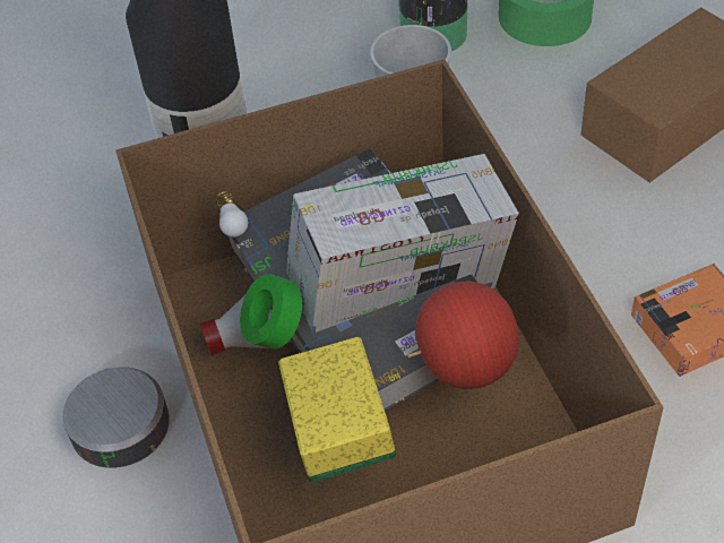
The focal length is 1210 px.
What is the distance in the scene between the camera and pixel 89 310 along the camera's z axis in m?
1.134

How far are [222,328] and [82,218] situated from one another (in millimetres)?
256

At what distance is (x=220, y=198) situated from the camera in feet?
3.382

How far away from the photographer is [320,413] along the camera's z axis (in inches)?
34.20

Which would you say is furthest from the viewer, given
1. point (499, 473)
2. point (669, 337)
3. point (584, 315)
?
point (669, 337)

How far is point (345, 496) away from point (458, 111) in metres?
0.350

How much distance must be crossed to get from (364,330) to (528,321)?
0.173 metres

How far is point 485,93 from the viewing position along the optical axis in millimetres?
1298

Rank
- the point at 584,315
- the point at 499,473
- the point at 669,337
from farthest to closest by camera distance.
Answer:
1. the point at 669,337
2. the point at 584,315
3. the point at 499,473

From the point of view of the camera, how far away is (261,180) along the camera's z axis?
1105 millimetres

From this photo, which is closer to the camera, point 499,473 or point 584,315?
point 499,473

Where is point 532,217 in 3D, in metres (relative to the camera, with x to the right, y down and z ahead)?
(0.136, -0.043, 0.966)

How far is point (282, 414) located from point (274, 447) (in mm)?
33

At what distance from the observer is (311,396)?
0.883 meters

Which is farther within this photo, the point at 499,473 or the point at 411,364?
the point at 411,364

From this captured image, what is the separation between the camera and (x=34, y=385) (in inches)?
42.63

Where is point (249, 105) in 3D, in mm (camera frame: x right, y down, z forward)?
(-121, -178, 1305)

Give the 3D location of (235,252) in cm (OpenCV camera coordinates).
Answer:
(-11.1, -1.6, 106.4)

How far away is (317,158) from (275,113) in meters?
0.075

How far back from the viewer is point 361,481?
3.274ft

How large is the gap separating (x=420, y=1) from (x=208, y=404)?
507 mm

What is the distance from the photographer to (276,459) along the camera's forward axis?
101.6 cm
